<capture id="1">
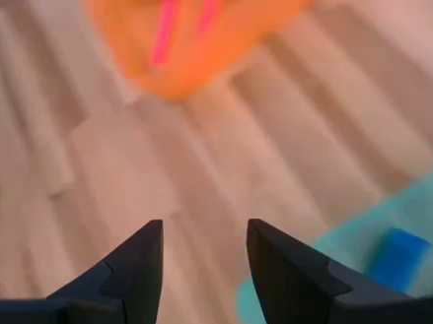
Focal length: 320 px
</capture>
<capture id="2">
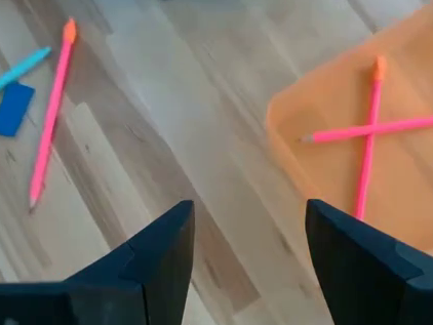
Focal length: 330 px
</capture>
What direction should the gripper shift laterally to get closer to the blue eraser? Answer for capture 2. Left.
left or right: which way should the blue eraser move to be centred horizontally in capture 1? Left.
